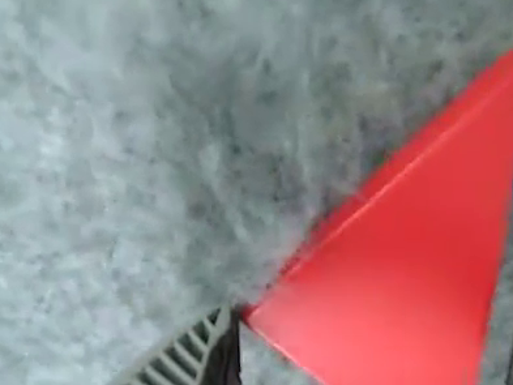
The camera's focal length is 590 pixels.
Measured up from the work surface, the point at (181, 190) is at 0 centimetres.
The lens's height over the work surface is 10 centimetres.
